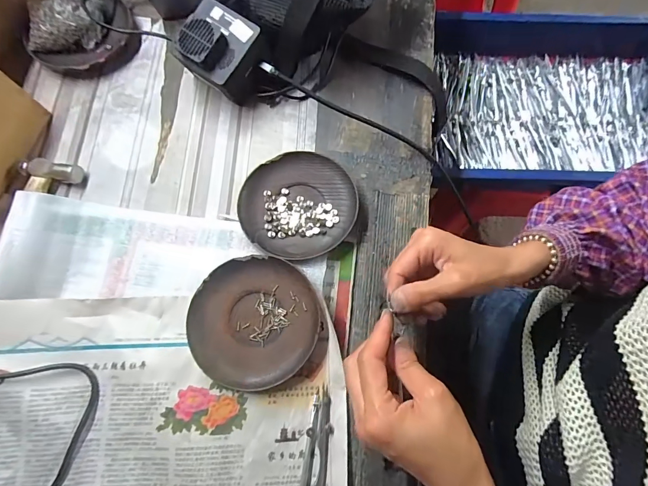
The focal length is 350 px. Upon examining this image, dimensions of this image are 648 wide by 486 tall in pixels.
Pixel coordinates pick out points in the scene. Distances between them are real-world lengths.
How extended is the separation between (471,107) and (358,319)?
0.39m

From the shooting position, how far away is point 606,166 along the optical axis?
50.0 centimetres

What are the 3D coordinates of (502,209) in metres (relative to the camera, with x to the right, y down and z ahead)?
(0.305, -0.056, 0.579)

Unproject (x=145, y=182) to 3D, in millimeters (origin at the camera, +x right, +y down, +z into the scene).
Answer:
(-188, -64, 392)

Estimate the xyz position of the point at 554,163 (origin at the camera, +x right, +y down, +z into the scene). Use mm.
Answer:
(347, -119, 505)

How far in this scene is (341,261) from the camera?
356 mm

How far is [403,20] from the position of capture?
43.7 cm

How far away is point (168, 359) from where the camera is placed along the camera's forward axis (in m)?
0.33

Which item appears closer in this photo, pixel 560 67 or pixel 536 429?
pixel 536 429

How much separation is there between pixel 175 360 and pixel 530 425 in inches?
13.58

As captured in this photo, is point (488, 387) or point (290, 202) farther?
point (488, 387)

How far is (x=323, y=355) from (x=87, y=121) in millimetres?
366

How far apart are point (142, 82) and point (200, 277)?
24.9cm

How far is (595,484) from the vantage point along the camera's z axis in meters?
0.28

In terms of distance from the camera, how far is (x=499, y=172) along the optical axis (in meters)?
0.47

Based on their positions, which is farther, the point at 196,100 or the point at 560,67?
the point at 560,67

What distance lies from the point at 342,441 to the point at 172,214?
10.76 inches

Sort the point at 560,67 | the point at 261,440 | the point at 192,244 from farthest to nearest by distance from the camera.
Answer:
the point at 560,67 → the point at 192,244 → the point at 261,440

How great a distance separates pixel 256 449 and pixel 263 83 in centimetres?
36.9

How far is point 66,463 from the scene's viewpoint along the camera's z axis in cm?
31.0

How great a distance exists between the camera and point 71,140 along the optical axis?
0.41 meters

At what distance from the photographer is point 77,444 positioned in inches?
12.41

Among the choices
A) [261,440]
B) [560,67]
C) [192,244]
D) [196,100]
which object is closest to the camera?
[261,440]
